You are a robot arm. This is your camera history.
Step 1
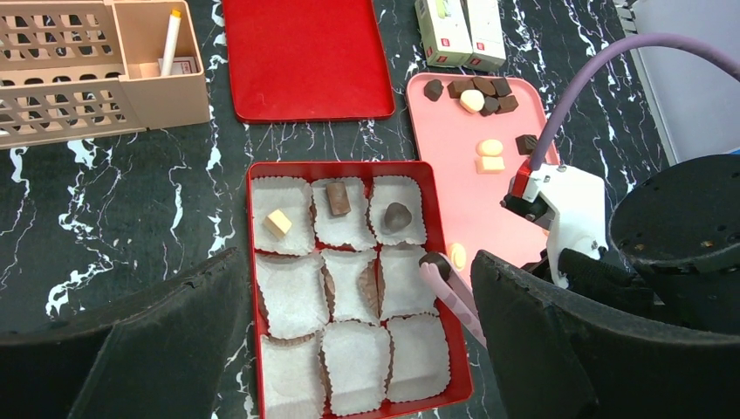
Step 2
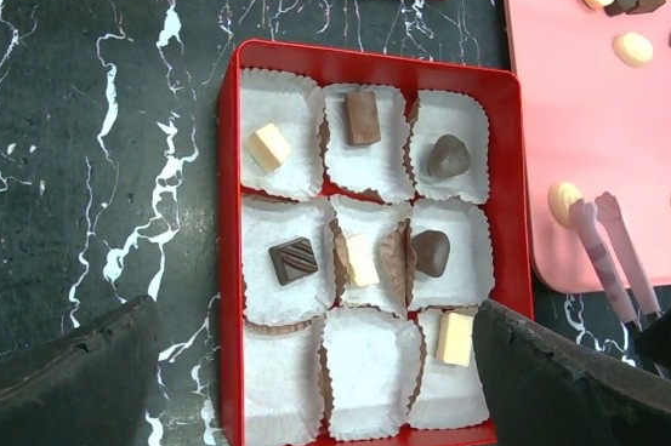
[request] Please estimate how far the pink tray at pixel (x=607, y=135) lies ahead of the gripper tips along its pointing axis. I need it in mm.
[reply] 290 mm.
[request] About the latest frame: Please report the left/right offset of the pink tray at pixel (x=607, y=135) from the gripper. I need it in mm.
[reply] 253 mm right.
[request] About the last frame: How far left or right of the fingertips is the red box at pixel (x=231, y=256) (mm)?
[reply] 53 mm left.
